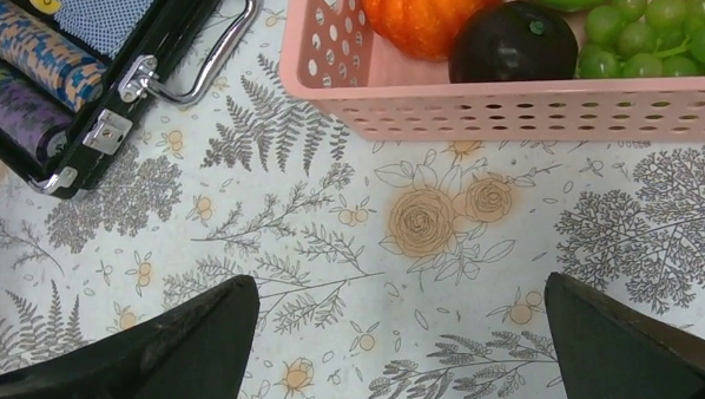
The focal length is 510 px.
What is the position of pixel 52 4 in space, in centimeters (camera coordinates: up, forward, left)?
(15.5, 43.6, 23.7)

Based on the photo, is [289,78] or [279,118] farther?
[279,118]

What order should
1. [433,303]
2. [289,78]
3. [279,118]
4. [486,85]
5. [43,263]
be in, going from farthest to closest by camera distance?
[43,263] > [279,118] > [433,303] > [289,78] > [486,85]

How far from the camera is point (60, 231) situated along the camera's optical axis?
0.400m

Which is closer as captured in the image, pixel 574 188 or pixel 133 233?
pixel 574 188

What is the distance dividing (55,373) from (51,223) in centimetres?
37.1

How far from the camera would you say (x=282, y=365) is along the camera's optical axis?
1.017 feet

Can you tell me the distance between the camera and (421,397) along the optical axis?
0.275 metres

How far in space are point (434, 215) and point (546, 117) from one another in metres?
0.087

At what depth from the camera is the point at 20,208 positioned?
421 millimetres

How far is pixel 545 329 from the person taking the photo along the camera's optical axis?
26.1 centimetres

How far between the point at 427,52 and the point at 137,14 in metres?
0.223

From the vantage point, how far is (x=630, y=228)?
258 mm

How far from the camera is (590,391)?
0.108 m

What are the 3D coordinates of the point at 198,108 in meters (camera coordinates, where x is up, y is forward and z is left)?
(0.065, 0.383, 0.110)

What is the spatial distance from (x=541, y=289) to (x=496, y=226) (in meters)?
0.043

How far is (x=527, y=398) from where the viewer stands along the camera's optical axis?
0.256 meters

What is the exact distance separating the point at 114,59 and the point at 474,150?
0.250m

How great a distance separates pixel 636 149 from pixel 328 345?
0.208 m

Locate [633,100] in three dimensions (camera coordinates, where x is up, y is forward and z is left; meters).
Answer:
(0.043, 0.214, -0.123)

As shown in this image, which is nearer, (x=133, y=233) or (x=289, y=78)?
(x=289, y=78)

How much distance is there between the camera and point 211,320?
0.118 m

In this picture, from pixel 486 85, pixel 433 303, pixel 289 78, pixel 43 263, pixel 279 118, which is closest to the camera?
pixel 486 85
